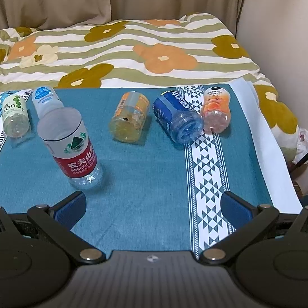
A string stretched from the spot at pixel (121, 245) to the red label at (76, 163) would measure 12.9 centimetres.
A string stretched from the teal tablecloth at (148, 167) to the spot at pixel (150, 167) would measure 0.3 centimetres.
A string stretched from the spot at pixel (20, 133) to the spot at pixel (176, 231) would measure 35.8 centimetres.
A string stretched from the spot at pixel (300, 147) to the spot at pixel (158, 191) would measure 66.7 centimetres.
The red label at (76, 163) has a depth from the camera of 26.9 centimetres.
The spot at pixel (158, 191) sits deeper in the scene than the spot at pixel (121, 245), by 5.3 centimetres.
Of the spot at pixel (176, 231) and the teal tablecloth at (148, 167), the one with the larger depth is the teal tablecloth at (148, 167).
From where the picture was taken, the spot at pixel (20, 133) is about 37.6 centimetres away.
